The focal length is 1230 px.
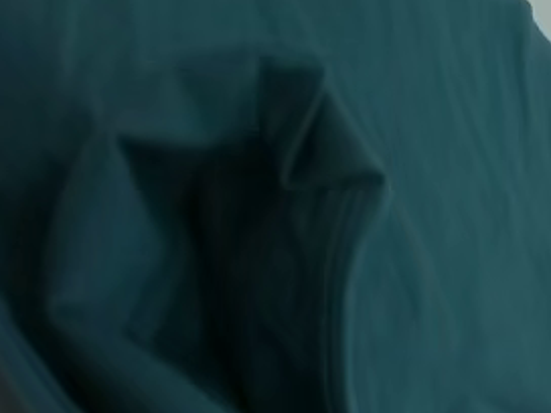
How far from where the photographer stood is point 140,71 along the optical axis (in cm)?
31.8

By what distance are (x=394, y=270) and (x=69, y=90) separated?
0.497 ft

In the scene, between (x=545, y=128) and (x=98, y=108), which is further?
(x=545, y=128)

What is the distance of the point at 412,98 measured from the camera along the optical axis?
46.5 cm

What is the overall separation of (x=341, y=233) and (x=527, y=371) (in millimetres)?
195

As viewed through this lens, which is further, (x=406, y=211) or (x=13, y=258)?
(x=406, y=211)

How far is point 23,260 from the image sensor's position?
257 mm

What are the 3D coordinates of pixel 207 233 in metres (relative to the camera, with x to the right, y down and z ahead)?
(-0.017, 0.007, 0.305)

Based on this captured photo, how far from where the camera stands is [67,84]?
290 millimetres

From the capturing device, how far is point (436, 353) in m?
0.408

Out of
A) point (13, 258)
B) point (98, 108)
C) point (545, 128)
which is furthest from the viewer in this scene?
point (545, 128)

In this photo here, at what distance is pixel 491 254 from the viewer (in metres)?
0.477

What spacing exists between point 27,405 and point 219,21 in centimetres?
16.0

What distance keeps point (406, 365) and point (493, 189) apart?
0.136 meters

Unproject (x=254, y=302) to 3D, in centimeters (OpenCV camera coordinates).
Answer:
(-0.5, 2.4, 30.1)

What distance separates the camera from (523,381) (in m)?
0.459

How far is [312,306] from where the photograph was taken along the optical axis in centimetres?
29.7

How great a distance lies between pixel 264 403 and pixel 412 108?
7.44 inches

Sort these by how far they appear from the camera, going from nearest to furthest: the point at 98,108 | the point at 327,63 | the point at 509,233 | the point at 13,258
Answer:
the point at 13,258
the point at 98,108
the point at 327,63
the point at 509,233

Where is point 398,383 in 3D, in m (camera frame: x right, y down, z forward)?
(0.037, 0.054, 0.378)

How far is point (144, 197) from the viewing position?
11.27 inches

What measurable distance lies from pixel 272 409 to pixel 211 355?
0.020 metres

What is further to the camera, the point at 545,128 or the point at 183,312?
the point at 545,128
